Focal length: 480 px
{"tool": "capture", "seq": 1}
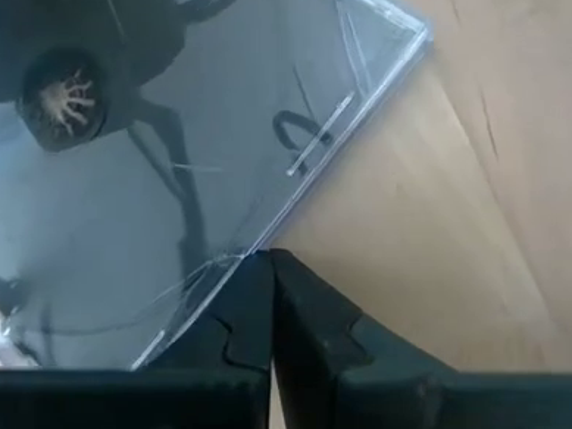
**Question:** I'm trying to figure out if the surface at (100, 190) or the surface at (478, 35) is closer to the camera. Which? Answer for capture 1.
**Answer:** the surface at (478, 35)

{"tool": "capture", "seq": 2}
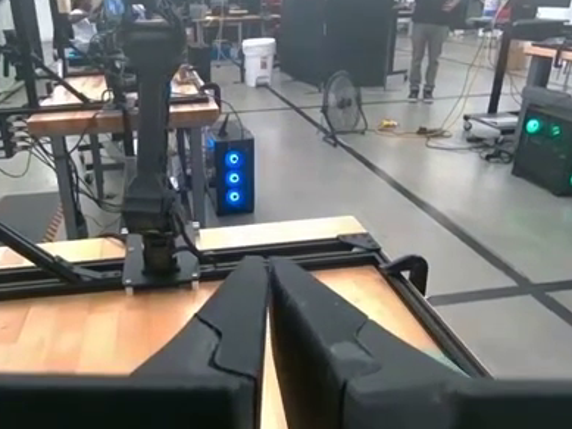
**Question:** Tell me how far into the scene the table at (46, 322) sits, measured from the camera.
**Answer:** about 66.8 cm

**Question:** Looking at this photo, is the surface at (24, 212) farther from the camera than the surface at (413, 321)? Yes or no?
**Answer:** yes

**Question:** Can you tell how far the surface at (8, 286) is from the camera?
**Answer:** about 71.8 cm

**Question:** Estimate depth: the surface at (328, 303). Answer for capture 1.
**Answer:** about 8.2 cm

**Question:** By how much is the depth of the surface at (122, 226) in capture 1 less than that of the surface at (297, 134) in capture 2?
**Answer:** 450.6 cm

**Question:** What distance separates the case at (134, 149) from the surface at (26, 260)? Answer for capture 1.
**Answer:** about 4.3 cm

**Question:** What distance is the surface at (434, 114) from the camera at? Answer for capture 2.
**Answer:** about 501.2 cm

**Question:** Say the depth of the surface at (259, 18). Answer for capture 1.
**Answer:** about 9.9 cm

